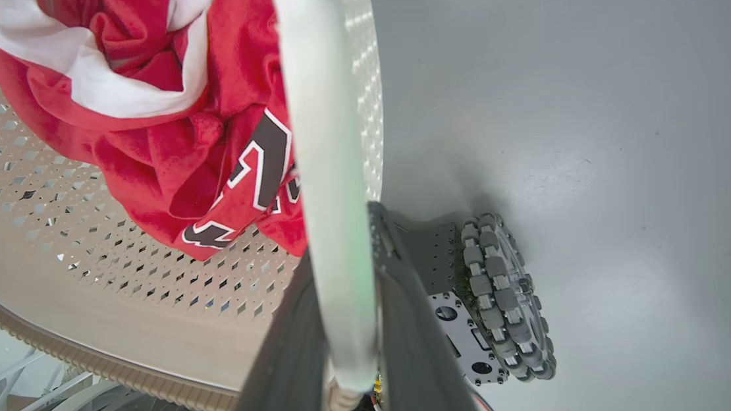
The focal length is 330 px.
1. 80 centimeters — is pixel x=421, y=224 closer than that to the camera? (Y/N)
Y
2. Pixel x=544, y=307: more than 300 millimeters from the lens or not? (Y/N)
Y
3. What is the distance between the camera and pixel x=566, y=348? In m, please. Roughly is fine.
0.50 meters from the camera.
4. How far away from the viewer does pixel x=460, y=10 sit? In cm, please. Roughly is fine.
Around 33 centimeters.
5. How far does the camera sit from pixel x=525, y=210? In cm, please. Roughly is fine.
I'd say 41 centimeters.
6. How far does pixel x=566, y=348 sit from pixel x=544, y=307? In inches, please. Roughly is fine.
Somewhere around 3 inches.
